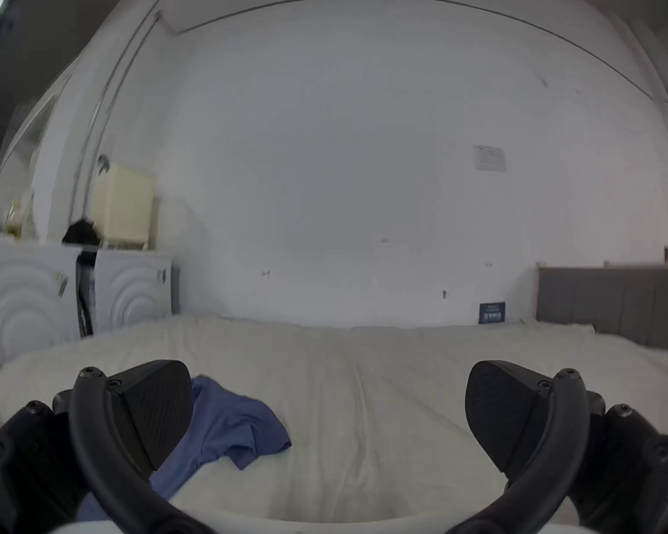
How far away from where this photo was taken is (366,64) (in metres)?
1.267

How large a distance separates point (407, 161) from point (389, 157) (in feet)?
0.351

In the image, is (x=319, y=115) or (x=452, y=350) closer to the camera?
(x=452, y=350)

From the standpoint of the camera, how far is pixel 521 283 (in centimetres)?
117.0

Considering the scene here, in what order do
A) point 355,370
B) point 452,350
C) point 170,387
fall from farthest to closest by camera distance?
point 452,350
point 355,370
point 170,387

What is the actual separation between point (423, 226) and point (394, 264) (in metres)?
0.255

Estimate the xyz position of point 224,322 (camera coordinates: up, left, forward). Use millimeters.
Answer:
(-291, 550, 1156)

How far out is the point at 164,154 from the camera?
1.458m

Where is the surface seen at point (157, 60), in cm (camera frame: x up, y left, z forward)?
(208.1, 183.6, 146.1)

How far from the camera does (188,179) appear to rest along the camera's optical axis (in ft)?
4.665

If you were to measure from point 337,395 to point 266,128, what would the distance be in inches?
58.75

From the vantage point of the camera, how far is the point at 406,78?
1.236 m

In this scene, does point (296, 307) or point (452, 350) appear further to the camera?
point (296, 307)

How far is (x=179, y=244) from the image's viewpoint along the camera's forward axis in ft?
4.680

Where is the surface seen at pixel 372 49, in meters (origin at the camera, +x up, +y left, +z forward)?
(1.517, -0.293, 1.260)

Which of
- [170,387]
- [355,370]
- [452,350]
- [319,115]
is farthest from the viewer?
[319,115]

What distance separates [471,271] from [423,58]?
1459mm

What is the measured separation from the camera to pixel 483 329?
1.070m

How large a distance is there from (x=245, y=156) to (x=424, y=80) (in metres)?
1.274

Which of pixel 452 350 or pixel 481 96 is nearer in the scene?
pixel 452 350

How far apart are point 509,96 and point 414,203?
1154mm

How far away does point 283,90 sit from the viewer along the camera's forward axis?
1.336 metres

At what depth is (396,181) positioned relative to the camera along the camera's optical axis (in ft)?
4.128
